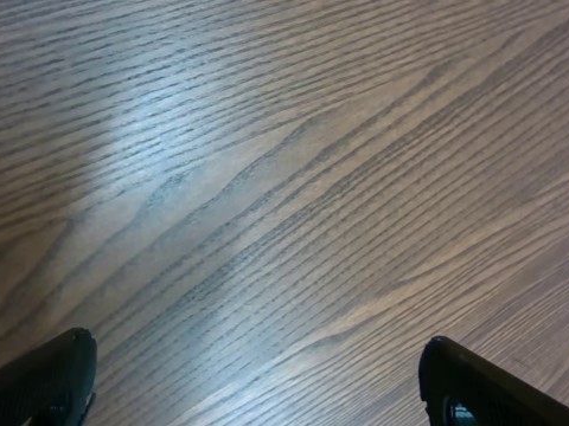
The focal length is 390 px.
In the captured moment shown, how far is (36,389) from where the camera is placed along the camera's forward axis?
68 millimetres

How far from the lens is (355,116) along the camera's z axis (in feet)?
0.74

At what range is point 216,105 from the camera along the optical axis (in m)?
0.19

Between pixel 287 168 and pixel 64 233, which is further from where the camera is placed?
pixel 287 168

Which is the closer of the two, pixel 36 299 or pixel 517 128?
pixel 36 299

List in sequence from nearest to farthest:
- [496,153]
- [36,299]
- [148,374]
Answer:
[36,299] → [148,374] → [496,153]

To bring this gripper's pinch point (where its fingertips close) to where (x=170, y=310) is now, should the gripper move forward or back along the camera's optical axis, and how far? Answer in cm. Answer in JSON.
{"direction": "forward", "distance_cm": 9.7}

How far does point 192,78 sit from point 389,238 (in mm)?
152

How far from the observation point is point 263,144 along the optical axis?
0.666 feet

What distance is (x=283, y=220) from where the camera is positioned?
21.4 centimetres

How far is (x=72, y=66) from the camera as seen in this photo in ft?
0.52

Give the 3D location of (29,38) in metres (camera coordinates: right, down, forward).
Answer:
(-0.105, -0.072, 0.151)

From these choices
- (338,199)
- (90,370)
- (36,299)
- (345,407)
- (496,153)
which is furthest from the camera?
(496,153)

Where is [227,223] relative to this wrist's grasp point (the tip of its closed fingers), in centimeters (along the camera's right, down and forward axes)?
(-2.3, -2.9, 10.5)

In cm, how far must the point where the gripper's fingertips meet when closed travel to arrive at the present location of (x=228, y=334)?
12.1

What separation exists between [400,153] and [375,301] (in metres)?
0.10

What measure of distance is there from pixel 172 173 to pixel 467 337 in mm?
249

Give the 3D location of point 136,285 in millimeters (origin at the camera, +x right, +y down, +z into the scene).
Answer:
(-72, 36, 183)

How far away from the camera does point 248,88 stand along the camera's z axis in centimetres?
19.5

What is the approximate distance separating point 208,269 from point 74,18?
12.9 centimetres

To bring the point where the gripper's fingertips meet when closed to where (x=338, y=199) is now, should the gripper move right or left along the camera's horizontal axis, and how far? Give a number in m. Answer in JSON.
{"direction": "right", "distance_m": 0.038}

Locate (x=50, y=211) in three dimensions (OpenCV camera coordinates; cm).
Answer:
(-10.3, -0.1, 16.3)

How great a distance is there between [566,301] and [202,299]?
324 mm

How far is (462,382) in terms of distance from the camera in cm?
7.9

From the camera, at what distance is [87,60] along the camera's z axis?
16.2 centimetres

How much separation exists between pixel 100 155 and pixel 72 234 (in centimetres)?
3.8

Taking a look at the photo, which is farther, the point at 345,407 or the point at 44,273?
the point at 345,407
